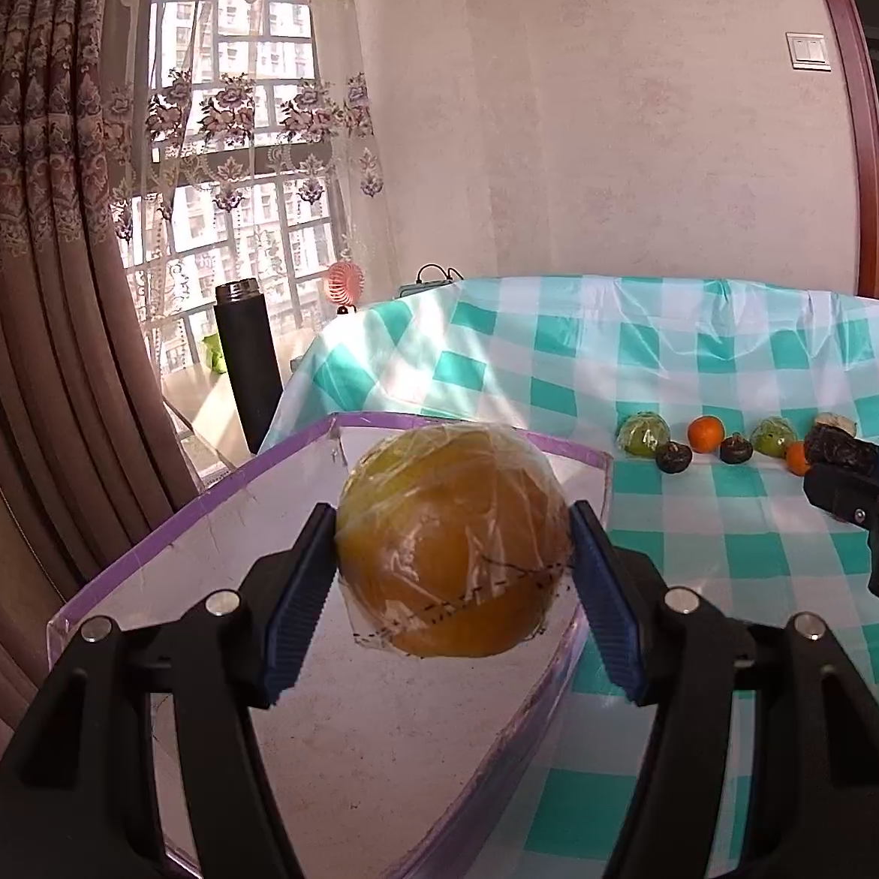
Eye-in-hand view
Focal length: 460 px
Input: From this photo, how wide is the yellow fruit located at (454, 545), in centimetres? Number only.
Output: 5.4
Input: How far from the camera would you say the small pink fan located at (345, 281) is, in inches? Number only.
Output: 34.8
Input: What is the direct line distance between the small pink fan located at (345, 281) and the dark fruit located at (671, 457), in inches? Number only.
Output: 27.2
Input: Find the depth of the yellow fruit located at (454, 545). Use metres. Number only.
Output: 0.091
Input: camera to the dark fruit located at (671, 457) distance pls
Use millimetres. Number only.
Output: 442
